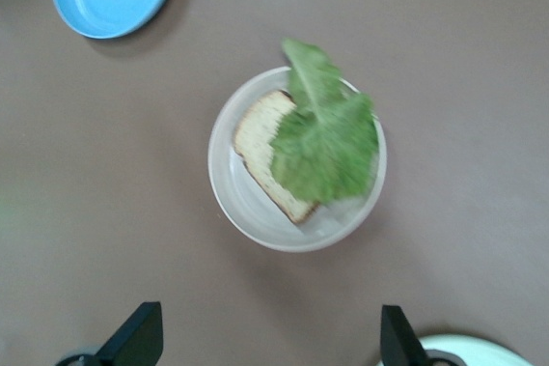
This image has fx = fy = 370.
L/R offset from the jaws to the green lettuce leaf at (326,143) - 0.038 m to the right
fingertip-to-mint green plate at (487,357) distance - 0.280 m
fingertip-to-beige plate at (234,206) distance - 0.271 m
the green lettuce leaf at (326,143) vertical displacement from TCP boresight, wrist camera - 0.070 m up
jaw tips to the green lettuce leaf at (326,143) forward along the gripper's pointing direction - 0.193 m
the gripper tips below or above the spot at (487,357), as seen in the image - above
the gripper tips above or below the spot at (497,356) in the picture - above
